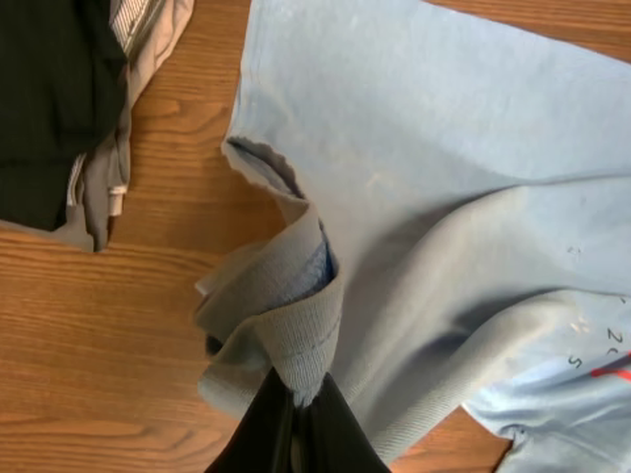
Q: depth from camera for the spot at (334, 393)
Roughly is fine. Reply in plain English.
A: Relative to the camera, the spot at (334, 393) sits at a depth of 0.08 metres.
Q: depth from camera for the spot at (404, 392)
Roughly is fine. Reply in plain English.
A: Relative to the camera, the spot at (404, 392) sits at a depth of 0.37 metres.
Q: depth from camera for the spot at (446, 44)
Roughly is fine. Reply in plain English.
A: Relative to the camera, the spot at (446, 44) sits at a depth of 0.35 metres.
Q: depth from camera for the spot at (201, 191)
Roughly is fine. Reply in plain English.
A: Relative to the camera, the spot at (201, 191) sits at a depth of 0.36 metres.
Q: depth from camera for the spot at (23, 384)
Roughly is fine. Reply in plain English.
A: Relative to the camera, the spot at (23, 384) sits at a depth of 0.37 metres.
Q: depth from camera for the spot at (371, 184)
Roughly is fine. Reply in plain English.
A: Relative to the camera, the spot at (371, 184) sits at a depth of 0.36 metres.
